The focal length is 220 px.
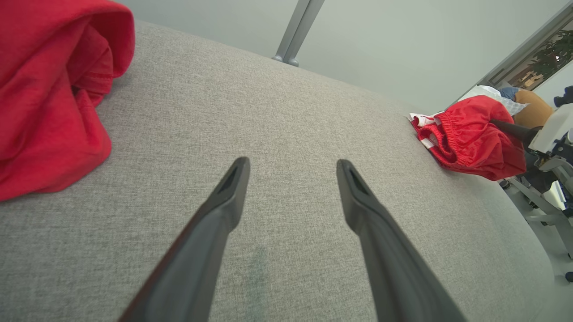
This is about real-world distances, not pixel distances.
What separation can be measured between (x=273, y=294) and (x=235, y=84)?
0.211 metres

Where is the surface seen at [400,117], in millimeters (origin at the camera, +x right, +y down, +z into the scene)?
(219, -70, 413)

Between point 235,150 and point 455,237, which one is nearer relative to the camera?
point 235,150

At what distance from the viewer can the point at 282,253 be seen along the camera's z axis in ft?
0.518

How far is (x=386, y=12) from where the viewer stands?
1.971 feet

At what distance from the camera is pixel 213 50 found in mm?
282

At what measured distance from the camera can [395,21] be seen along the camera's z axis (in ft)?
2.053

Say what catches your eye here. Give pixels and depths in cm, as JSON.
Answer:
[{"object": "garment", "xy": [469, 138], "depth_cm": 34.2}]

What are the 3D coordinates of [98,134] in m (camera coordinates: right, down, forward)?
(-0.118, -0.013, 0.133)

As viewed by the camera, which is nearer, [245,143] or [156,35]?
[245,143]

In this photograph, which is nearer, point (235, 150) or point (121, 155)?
point (121, 155)

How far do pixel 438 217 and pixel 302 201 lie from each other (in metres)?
0.197

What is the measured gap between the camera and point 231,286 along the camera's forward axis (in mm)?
133

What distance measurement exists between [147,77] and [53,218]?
13.5cm

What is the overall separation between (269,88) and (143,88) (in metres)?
0.138

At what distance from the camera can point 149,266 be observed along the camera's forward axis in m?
0.120

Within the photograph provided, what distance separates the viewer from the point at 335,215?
0.198 m

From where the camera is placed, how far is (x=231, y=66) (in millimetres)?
271
